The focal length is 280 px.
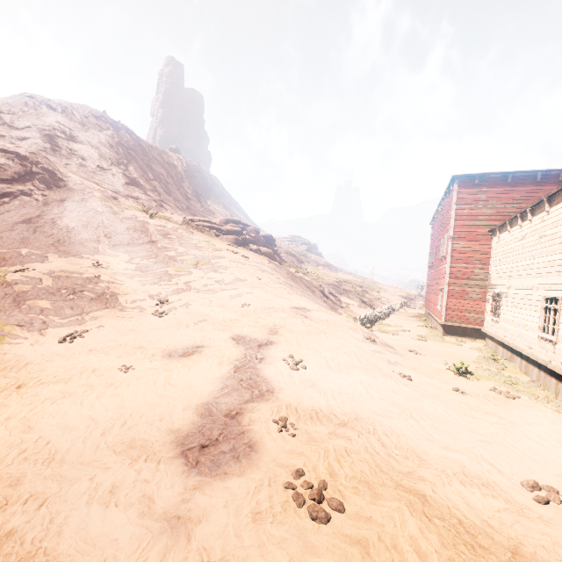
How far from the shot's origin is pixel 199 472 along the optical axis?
13.8ft

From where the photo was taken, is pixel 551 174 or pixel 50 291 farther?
pixel 551 174

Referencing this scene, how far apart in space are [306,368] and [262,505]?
4.27 m

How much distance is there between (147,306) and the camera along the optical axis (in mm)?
11414

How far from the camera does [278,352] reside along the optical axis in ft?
28.6

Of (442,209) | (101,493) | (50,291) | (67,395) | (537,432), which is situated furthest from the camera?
(442,209)

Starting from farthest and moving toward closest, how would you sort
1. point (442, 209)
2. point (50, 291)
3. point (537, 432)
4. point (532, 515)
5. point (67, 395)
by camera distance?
1. point (442, 209)
2. point (50, 291)
3. point (537, 432)
4. point (67, 395)
5. point (532, 515)

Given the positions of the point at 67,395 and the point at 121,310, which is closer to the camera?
the point at 67,395

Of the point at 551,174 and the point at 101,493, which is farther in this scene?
the point at 551,174

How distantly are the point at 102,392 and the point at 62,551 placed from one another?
363cm

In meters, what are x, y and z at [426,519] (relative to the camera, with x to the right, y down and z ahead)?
(1.96, 3.22, 3.79)

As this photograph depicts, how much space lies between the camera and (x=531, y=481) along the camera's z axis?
4.64 metres

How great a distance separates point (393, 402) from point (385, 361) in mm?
3061

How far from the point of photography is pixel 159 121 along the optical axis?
251 ft

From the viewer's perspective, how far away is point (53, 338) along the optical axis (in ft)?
29.4

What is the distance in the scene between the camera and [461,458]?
5.17 m

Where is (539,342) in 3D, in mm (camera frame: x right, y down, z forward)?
(9750, 2301, 10594)

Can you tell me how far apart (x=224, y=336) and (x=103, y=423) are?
175 inches

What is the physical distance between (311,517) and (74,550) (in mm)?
2699

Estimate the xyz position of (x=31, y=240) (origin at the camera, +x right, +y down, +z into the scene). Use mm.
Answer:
(-12884, -2106, 14492)

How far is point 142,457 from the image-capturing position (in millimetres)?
4473

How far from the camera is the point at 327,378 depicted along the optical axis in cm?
757

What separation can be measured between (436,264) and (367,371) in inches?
827
